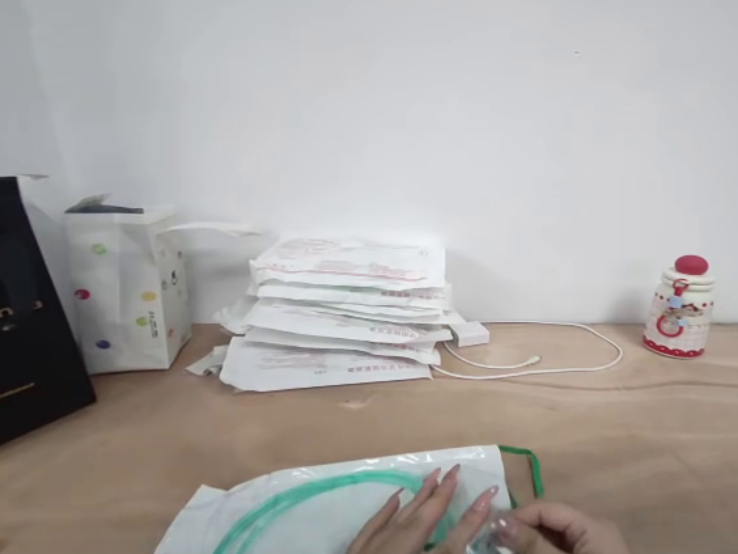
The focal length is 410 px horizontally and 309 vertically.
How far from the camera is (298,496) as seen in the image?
1.187 ft

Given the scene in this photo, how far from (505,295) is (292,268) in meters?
0.340

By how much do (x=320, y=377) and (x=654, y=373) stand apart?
0.425 metres

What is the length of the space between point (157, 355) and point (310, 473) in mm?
317

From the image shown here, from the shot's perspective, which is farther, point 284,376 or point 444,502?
point 284,376

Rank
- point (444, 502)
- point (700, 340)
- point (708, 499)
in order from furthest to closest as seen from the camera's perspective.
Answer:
point (700, 340), point (708, 499), point (444, 502)

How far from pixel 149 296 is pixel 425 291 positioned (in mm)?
334

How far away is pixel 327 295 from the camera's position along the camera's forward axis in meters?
0.529

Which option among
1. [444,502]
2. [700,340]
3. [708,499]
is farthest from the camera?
[700,340]

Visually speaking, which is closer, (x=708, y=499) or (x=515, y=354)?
(x=708, y=499)

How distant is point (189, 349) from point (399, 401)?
330mm

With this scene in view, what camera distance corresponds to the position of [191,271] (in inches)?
25.79

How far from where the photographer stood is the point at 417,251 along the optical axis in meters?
0.557

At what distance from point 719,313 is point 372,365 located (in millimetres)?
584

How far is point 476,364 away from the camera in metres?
0.566

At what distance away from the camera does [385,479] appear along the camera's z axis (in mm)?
353

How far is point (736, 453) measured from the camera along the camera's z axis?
0.387m

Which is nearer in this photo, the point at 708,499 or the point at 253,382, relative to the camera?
the point at 708,499

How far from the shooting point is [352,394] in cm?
52.5

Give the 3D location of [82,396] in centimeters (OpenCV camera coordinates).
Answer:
(-30.0, 16.3, 53.3)

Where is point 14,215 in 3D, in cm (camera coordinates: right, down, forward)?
(-32.3, -7.9, 43.5)

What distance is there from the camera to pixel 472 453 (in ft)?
1.111

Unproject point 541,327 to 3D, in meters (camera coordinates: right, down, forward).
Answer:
(0.285, 0.110, 0.660)
